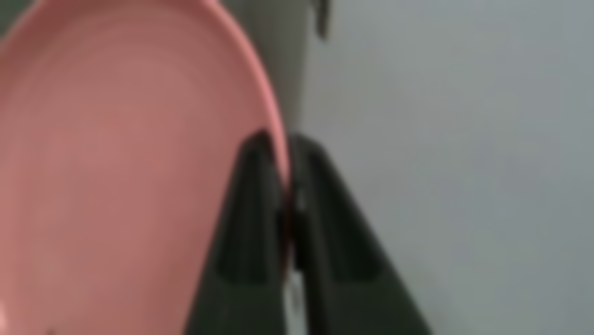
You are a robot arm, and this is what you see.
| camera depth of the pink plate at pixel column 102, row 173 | 160 mm. |
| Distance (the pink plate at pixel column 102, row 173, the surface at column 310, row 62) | 290 mm. |
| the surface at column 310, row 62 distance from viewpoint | 420 mm. |
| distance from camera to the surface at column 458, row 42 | 229 mm. |
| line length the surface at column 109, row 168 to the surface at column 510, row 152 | 173 mm. |
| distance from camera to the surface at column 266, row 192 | 96 mm. |
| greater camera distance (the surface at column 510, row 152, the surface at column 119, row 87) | The surface at column 510, row 152. |
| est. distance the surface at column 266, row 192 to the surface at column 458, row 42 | 172 mm. |
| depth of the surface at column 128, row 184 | 157 mm. |
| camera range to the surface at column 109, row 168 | 159 mm. |
